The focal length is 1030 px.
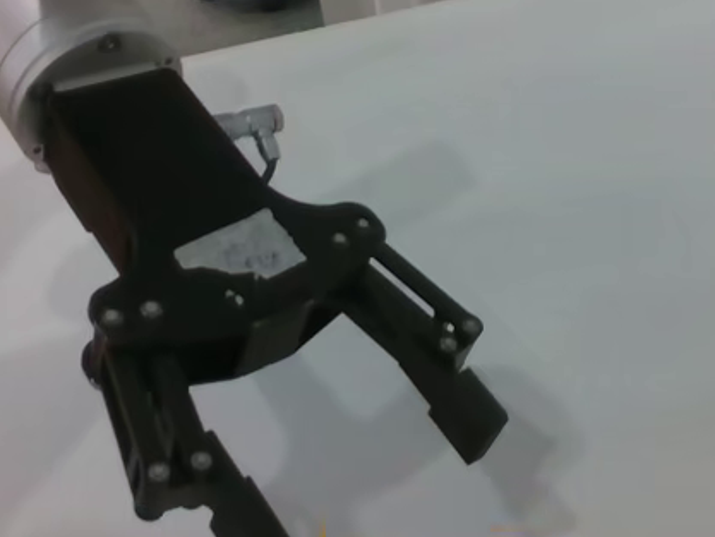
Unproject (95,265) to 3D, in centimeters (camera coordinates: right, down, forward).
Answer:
(-12.1, -0.2, 47.9)

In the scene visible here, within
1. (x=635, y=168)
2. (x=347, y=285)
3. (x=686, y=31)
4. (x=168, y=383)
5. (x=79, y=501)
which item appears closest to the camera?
(x=168, y=383)

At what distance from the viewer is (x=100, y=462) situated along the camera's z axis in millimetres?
383

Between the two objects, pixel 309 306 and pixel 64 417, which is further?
pixel 64 417

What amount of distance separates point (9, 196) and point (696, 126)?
0.343 meters

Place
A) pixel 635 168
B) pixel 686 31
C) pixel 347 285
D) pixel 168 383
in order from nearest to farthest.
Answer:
pixel 168 383 < pixel 347 285 < pixel 635 168 < pixel 686 31

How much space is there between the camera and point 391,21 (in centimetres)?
61.8

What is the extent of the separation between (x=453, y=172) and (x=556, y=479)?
0.602ft

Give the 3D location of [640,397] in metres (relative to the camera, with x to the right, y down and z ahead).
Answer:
(0.097, 0.044, 0.364)

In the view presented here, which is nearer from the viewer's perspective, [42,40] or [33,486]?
[42,40]

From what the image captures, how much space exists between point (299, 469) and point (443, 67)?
10.83 inches

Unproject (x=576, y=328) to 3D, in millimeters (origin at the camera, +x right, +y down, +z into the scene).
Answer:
(83, 23, 394)

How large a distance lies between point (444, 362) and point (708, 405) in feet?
0.391

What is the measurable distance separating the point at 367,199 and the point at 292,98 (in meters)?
0.113

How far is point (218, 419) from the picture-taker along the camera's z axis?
39.0cm

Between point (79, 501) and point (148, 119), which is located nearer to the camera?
point (148, 119)

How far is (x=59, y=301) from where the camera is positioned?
1.517ft

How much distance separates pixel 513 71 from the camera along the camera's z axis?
1.799 ft

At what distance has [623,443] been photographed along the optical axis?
1.148 ft

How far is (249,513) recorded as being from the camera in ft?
0.795

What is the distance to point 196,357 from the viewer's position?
0.265 m

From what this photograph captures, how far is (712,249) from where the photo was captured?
1.361 feet

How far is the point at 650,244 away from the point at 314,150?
17.8 centimetres
